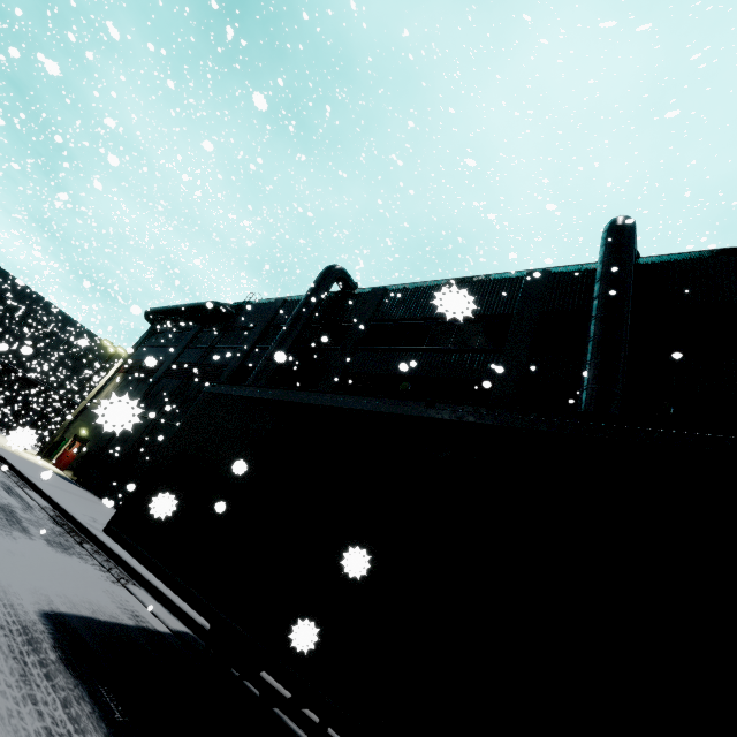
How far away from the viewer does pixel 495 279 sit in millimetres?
16359

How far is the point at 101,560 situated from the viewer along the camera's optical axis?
9.02m

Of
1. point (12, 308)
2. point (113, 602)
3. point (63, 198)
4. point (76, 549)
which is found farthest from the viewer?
point (12, 308)

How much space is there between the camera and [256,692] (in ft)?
19.0

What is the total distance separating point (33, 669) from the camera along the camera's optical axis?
393 centimetres

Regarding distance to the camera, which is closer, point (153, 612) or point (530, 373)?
point (153, 612)

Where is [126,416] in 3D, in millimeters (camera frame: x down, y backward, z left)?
(239, -1842, 1212)

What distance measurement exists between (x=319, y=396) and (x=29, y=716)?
13.3ft

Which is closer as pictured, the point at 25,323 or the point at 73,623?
the point at 73,623

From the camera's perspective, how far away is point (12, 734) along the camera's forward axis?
9.82ft

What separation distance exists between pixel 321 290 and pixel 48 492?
1419 centimetres

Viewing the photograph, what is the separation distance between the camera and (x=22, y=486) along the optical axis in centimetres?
1366

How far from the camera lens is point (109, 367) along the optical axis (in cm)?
5294

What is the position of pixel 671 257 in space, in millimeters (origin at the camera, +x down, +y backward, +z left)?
(-3826, -12688, -10447)

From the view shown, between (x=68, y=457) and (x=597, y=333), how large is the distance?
1249 inches

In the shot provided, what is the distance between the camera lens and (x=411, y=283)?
18.7 meters

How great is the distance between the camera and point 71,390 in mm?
49469

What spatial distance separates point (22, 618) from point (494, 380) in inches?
495

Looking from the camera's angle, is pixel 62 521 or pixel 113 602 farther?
pixel 62 521

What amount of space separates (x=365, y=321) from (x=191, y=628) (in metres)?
14.0

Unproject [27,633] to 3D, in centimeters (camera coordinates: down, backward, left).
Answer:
(325, -451, 418)

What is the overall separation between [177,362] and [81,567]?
20.4 metres

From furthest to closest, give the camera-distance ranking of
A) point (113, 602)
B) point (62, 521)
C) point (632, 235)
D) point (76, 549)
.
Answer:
1. point (632, 235)
2. point (62, 521)
3. point (76, 549)
4. point (113, 602)
